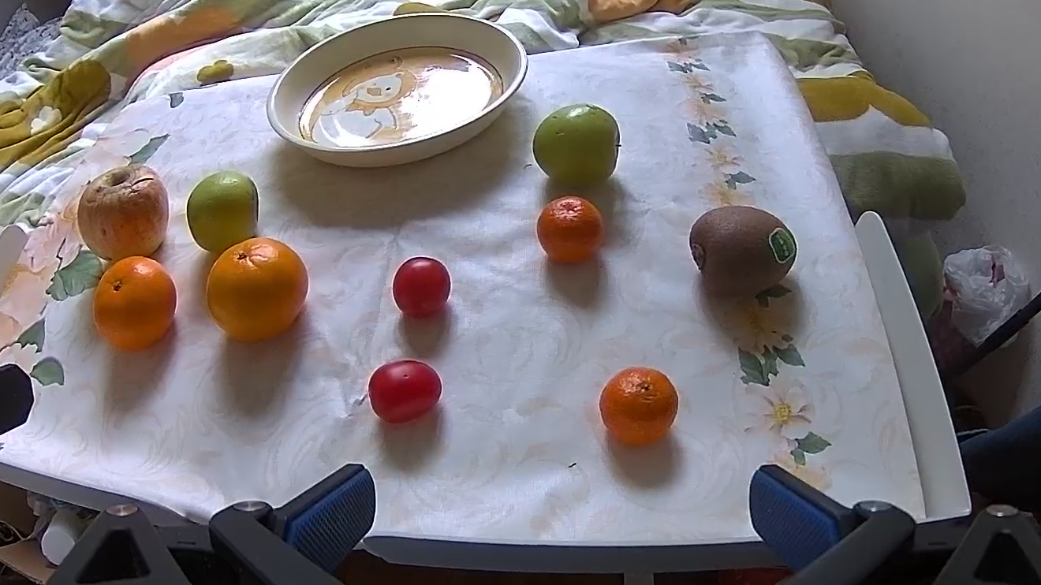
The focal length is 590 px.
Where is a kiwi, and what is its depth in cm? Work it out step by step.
Position in the image: (741, 251)
Edges: (728, 205), (760, 293)
Size in pixels = sqrt((760 - 728)^2 + (293 - 205)^2) = 94 px
Actual size ≈ 5.1 cm
Distance = focal length * actual size / size in pixels = 590 * 5.1 / 94 = 32.0 cm
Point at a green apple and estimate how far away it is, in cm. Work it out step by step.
Position in the image: (576, 144)
Edges: (532, 151), (620, 142)
Size in pixels = sqrt((620 - 532)^2 + (151 - 142)^2) = 88 px
Actual size ≈ 5.3 cm
Distance = focal length * actual size / size in pixels = 590 * 5.3 / 88 = 35.5 cm
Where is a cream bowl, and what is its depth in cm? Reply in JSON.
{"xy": [516, 54], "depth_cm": 40.4}
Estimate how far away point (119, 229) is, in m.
0.293
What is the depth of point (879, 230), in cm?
30.5
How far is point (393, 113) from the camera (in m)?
0.402
